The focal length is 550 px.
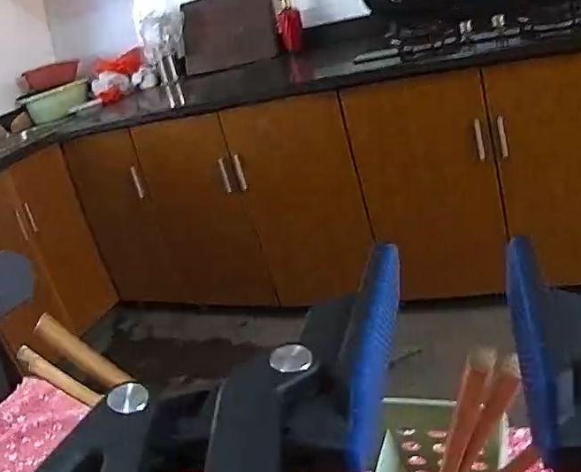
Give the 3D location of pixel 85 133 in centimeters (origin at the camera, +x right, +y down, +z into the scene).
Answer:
(-75.3, -32.1, 185.2)

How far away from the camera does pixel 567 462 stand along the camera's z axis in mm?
67

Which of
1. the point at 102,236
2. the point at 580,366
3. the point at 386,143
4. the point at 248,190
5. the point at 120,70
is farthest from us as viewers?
the point at 120,70

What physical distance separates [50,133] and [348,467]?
210.2 cm

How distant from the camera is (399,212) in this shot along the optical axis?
4.895 ft

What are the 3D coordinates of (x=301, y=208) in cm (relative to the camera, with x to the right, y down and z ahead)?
(3.2, -8.0, 161.0)

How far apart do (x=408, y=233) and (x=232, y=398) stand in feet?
4.834

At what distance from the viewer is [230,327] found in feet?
6.304

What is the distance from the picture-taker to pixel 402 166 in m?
1.419

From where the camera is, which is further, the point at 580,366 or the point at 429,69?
the point at 429,69

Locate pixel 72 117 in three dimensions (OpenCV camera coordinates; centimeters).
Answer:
(-93.1, -42.8, 211.5)

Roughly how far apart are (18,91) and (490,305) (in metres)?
2.243

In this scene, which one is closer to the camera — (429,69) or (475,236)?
(429,69)

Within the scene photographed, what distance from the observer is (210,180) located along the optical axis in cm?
169.3

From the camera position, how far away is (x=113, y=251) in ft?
6.801

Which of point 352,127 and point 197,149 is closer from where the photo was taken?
point 352,127

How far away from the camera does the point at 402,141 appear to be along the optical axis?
1.384 metres

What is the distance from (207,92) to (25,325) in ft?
3.398

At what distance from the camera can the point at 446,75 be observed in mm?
1257

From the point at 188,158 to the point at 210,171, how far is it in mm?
86

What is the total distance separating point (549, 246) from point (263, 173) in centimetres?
84.1

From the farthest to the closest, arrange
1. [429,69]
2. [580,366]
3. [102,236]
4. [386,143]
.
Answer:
[102,236] > [386,143] > [429,69] > [580,366]

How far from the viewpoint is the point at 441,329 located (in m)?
1.542
